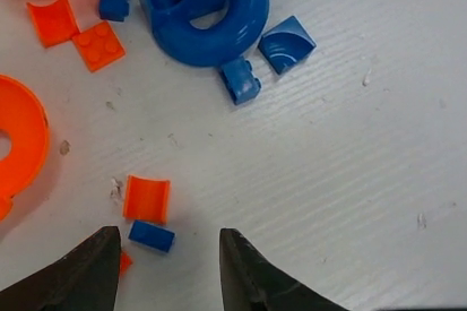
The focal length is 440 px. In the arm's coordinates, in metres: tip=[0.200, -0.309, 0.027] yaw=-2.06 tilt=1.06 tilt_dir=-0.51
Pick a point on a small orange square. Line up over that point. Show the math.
Small orange square: pixel (97, 44)
Where the gripper would land: (175, 240)
Error right in the image ≈ -0.030 m
Error up in the image ≈ 0.078 m
Image right, in the arm's axes = (cos(yaw), sin(yaw)) = (cos(-2.06), sin(-2.06)) = (-0.470, -0.883)
Image up, in the arm's axes = (-sin(yaw), cos(yaw)) = (0.883, -0.470)
Move = error right × image right + error up × image up = -0.030 × (-0.470, -0.883) + 0.078 × (0.883, -0.470) = (0.083, -0.010) m
Goal = tip + move = (0.200, -0.309) + (0.083, -0.010) = (0.283, -0.319) m
Length of the move = √(0.083² + (-0.010)²) = 0.084 m
Lined up already (within 0.02 m)? 0.084 ≥ 0.02, so no
